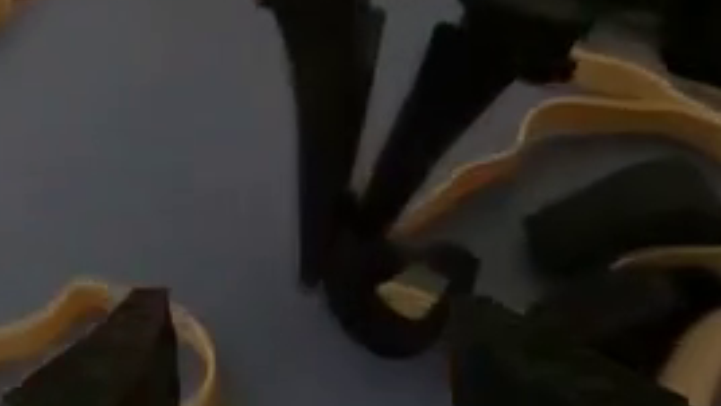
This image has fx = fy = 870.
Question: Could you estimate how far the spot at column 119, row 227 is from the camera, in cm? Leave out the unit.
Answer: 28.6

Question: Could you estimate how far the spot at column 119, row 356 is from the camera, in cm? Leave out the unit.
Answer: 8.3

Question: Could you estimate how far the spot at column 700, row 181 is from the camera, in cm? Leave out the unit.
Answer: 27.5

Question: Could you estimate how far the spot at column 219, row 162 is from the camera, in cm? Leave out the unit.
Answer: 30.8

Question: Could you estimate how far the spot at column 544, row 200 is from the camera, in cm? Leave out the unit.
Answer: 29.7

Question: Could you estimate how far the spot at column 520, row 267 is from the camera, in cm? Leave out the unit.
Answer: 27.7

